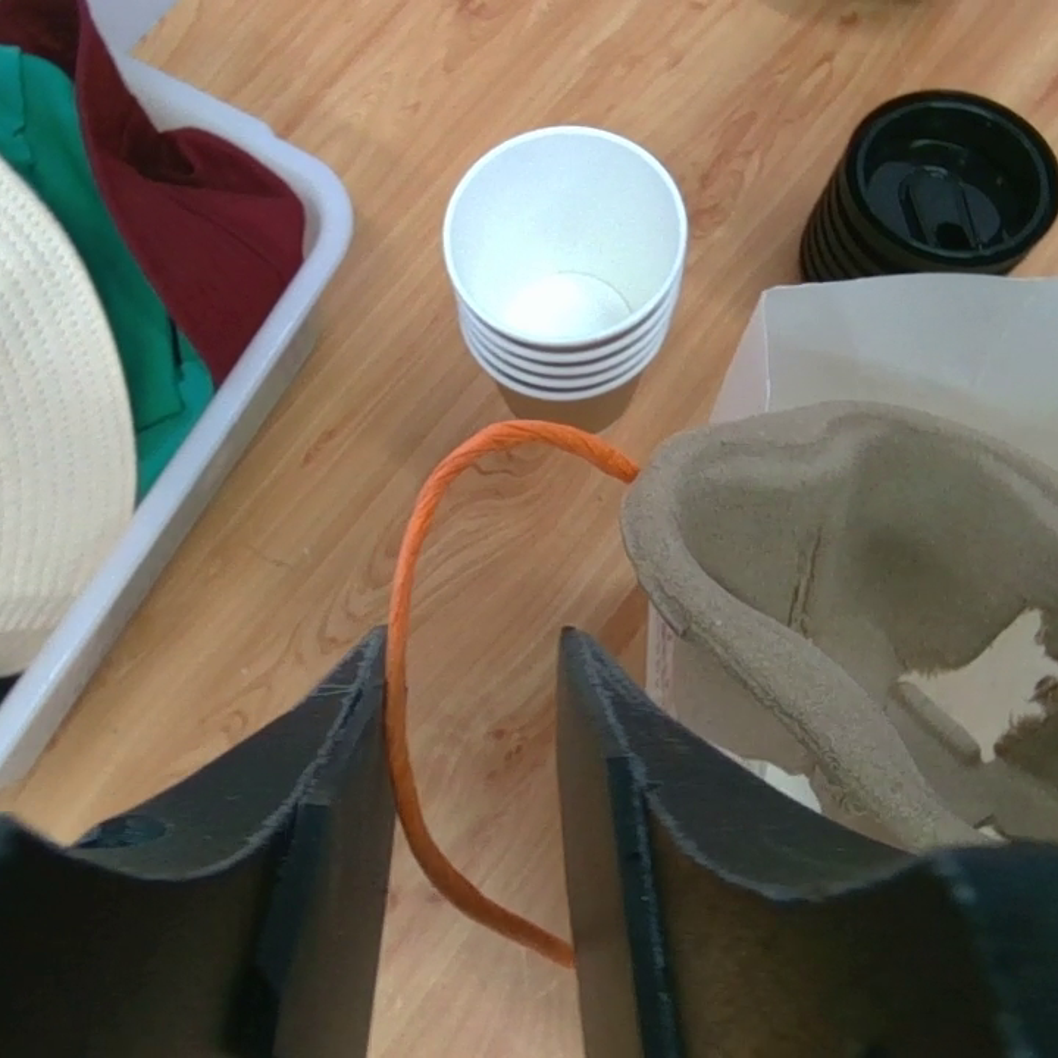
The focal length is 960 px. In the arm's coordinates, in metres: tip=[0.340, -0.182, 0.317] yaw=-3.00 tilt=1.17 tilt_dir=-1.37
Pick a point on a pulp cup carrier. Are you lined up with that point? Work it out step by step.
Pulp cup carrier: pixel (855, 529)
Where the gripper would land if lowered vertically: (566, 770)
Offset right in the image ~ 0.068 m
Offset up in the image ~ 0.032 m
Image right, in the arm's axes = (cos(yaw), sin(yaw)) = (cos(-3.00), sin(-3.00)) = (-0.990, -0.141)
Image up, in the arm's axes = (-sin(yaw), cos(yaw)) = (0.141, -0.990)
Move = offset right * image right + offset up * image up = 0.068 * (-0.990, -0.141) + 0.032 * (0.141, -0.990) = (-0.063, -0.041) m
New position = tip + move = (0.340, -0.182) + (-0.063, -0.041) = (0.277, -0.223) m
Distance to move = sqrt((-0.063)**2 + (-0.041)**2) = 0.075 m
Lined up (within 0.02 m)? 0.075 >= 0.02, so no
